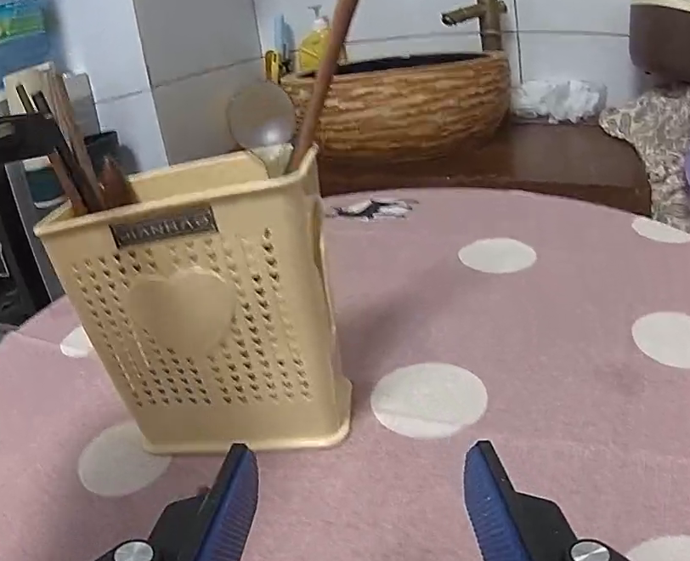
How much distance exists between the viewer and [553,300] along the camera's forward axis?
380 millimetres

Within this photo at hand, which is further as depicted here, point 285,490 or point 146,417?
point 146,417

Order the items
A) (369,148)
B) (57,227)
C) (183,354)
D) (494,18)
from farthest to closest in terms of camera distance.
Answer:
(494,18) > (369,148) > (183,354) > (57,227)

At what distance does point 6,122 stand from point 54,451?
245mm

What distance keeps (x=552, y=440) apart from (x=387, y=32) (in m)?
0.998

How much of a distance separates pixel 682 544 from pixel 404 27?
41.97 inches

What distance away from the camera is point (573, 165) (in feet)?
2.206

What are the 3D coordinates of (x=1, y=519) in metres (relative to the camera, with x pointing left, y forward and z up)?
(0.220, 0.253, -0.146)

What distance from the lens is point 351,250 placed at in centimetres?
51.6

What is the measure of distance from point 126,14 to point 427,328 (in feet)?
2.616

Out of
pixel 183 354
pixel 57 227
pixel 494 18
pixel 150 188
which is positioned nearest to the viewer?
pixel 57 227

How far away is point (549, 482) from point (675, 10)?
779 mm

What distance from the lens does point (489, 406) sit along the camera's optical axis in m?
0.290

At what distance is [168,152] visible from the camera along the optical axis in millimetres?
910

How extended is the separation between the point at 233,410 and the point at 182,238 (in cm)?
10.4

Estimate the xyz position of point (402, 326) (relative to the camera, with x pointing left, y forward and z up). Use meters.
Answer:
(-0.042, 0.380, -0.034)

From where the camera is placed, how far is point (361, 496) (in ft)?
0.811

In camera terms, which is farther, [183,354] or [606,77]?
[606,77]

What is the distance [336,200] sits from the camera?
0.658m

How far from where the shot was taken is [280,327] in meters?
0.247

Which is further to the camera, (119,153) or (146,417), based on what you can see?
(119,153)

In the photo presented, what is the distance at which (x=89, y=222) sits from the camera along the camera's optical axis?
0.221m

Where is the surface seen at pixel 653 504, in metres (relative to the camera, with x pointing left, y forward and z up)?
(-0.149, 0.203, -0.106)
